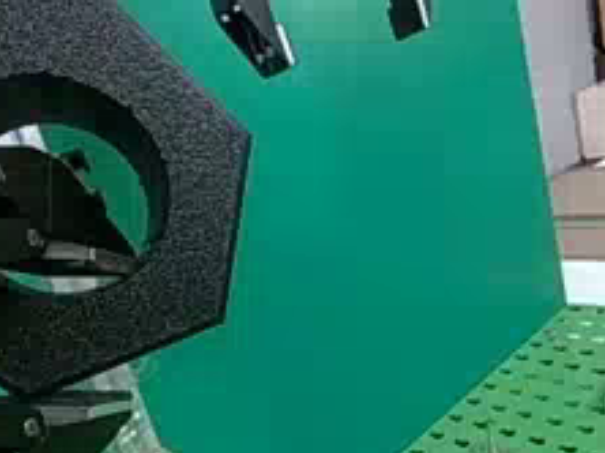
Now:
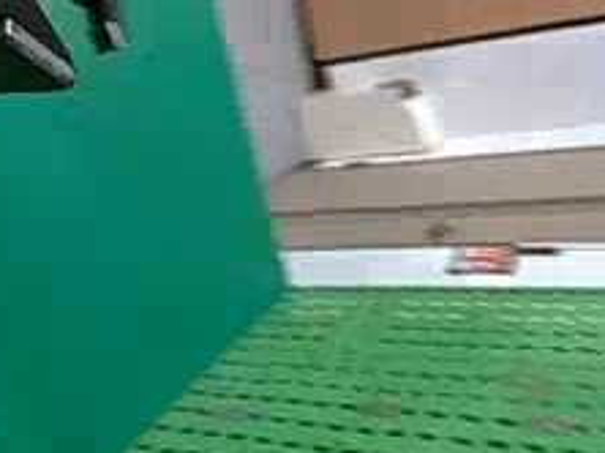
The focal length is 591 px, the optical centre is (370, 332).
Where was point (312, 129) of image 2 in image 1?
[593, 124]
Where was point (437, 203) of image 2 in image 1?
out of view
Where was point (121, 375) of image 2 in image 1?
[381, 393]
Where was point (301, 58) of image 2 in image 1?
[589, 46]
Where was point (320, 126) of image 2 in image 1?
[603, 121]
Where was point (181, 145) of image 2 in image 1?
[464, 145]
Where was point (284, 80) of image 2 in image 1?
[567, 72]
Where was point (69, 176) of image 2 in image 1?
[350, 180]
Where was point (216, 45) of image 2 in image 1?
[512, 30]
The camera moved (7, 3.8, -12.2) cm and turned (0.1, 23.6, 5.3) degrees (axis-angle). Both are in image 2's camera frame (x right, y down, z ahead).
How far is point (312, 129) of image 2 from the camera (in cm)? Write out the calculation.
Same point in image 1: (593, 124)
Lens distortion: small
With the camera's turn undone = (593, 124) rotated by (-0.1, -23.6, -5.3) degrees = (321, 129)
Disparity in x = 321 - 312 = 9 px, too small to triangulate
Depth by eye: about 294.4 cm
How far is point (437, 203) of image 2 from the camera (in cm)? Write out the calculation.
Same point in image 1: out of view, so can't triangulate
Depth by eye: about 206.2 cm
